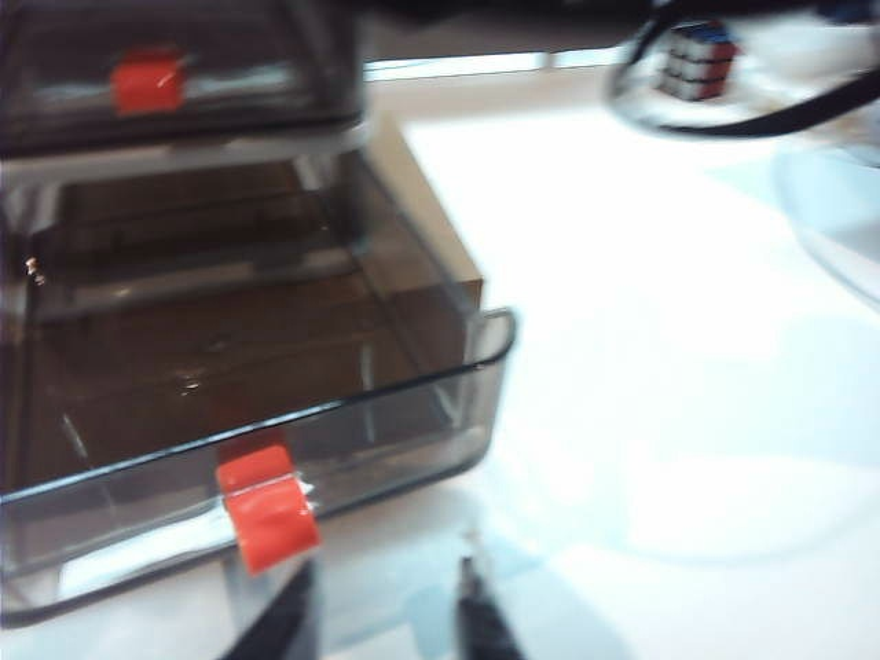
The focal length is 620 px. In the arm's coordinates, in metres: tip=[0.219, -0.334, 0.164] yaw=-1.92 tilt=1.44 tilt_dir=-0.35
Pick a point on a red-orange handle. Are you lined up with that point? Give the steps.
Red-orange handle: pixel (270, 512)
Spot straight below the gripper: below the image
Error right in the image ≈ -0.026 m
Error up in the image ≈ 0.026 m
Image right, in the arm's axes = (cos(yaw), sin(yaw)) = (cos(-1.92), sin(-1.92)) = (-0.342, -0.940)
Image up, in the arm's axes = (-sin(yaw), cos(yaw)) = (0.940, -0.342)
Move = error right * image right + error up * image up = -0.026 * (-0.342, -0.940) + 0.026 * (0.940, -0.342) = (0.033, 0.016) m
Goal = tip + move = (0.219, -0.334) + (0.033, 0.016) = (0.252, -0.318) m
Length of the move = sqrt(0.033^2 + 0.016^2) = 0.037 m
Lined up (within 0.02 m)? 0.037 >= 0.02, so no
